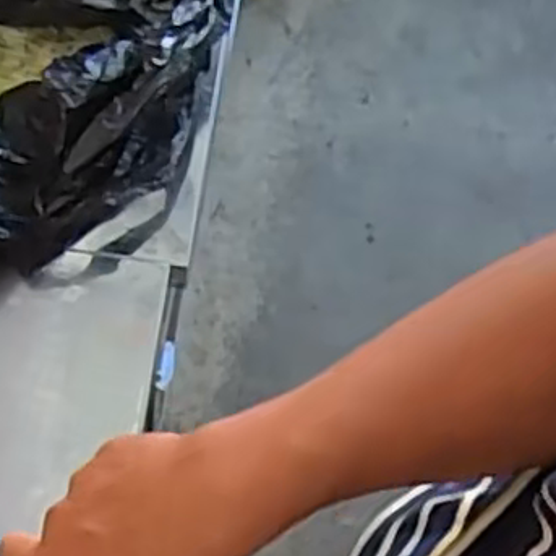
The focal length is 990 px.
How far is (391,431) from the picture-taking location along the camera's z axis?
1.417 feet

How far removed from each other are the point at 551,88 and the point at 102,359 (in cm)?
132.3

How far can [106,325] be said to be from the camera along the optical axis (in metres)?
0.619

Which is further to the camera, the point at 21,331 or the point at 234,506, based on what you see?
the point at 21,331

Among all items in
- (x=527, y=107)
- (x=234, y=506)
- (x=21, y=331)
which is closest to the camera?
(x=234, y=506)

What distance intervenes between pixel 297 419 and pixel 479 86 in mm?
1412

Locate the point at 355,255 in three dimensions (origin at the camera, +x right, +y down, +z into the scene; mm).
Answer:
(115, -36, 1550)

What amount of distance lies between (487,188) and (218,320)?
1.621 ft

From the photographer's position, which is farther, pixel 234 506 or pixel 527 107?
pixel 527 107

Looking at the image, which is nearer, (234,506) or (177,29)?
(234,506)

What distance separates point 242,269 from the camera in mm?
1506

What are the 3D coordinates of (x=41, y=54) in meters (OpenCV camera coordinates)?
(-0.167, -0.159, 0.679)

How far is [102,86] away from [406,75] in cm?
118.0

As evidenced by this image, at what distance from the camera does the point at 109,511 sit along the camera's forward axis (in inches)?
17.76

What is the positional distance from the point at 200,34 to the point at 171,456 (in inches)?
13.24

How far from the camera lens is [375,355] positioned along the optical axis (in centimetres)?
44.1

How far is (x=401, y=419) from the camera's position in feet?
1.415

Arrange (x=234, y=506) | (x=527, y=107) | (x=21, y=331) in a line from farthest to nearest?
(x=527, y=107) > (x=21, y=331) > (x=234, y=506)

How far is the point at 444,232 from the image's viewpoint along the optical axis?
5.206 ft

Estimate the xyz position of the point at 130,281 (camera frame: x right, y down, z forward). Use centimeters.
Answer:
(-9.5, 0.2, 63.6)

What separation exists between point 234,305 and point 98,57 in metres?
0.858

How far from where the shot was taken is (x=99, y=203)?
0.628m

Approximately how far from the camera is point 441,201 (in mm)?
1618
